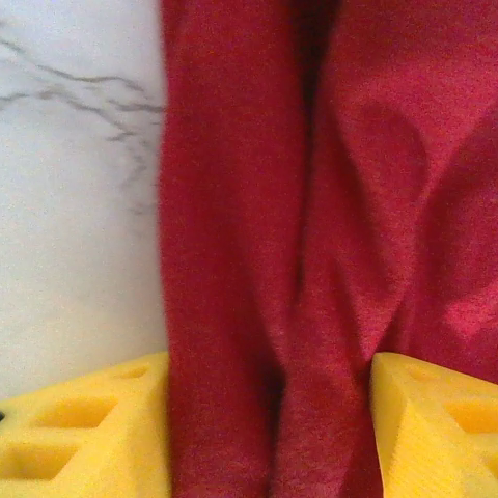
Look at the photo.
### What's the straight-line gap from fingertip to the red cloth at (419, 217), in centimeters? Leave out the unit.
5.0

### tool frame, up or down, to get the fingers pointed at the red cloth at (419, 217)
up

